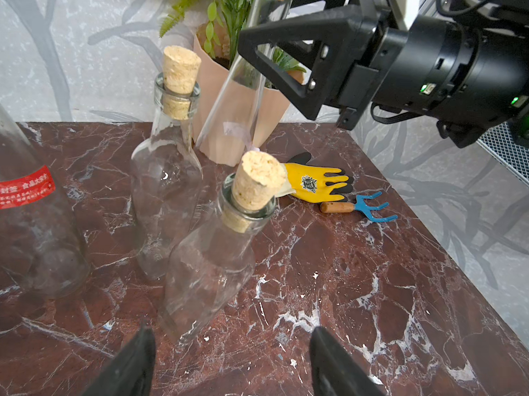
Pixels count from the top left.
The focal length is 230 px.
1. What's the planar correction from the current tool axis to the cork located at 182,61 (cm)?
left: 2.8 centimetres, up: 9.7 centimetres
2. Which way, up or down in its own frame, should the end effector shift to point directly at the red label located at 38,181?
up
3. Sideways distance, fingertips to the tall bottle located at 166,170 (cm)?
left: 5.1 centimetres
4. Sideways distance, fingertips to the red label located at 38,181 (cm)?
left: 14.1 centimetres
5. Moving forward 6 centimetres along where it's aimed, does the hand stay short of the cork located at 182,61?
yes
